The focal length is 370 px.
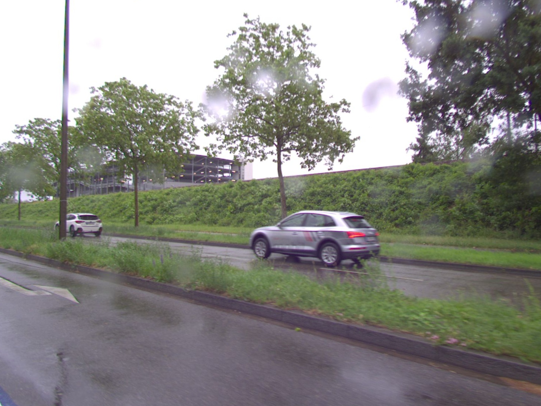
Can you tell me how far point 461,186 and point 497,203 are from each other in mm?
3986

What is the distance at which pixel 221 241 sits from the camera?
1876cm

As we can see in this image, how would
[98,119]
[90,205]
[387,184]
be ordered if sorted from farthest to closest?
[90,205]
[387,184]
[98,119]

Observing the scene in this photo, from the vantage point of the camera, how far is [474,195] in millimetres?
25142

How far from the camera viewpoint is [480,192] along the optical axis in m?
24.7

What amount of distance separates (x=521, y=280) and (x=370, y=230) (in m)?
4.25

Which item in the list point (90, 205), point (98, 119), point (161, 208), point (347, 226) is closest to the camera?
point (347, 226)

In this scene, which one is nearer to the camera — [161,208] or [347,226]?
[347,226]

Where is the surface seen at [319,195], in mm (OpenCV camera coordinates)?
(4624, -659, 34762)

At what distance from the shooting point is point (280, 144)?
59.6ft

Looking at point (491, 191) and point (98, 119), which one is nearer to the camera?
point (491, 191)

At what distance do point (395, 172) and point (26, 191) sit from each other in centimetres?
4403

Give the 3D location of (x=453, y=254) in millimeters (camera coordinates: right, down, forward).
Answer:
(5871, 1597, 11693)

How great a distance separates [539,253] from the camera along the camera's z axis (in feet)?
40.6

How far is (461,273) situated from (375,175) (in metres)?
23.9

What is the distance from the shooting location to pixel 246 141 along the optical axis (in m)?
19.8

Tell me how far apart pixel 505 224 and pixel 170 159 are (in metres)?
21.4

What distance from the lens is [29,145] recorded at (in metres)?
38.3

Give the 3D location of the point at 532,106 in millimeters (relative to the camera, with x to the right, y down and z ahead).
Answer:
(11376, -4059, 15716)

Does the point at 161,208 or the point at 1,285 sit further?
the point at 161,208

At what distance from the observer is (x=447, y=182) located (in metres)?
27.2

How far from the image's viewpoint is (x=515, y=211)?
22.4 m

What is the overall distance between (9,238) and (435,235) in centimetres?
2263
